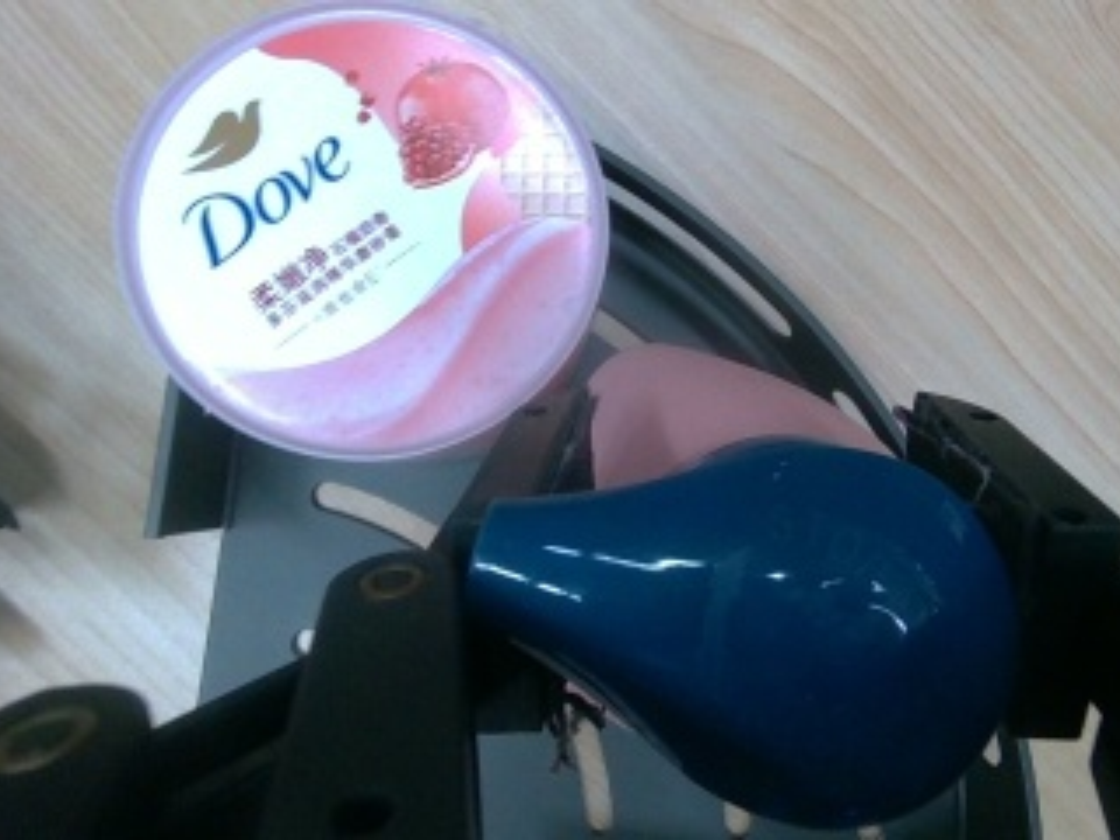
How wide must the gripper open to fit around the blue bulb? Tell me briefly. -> 4.2 centimetres, roughly.
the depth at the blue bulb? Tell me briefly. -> About 6.9 centimetres.
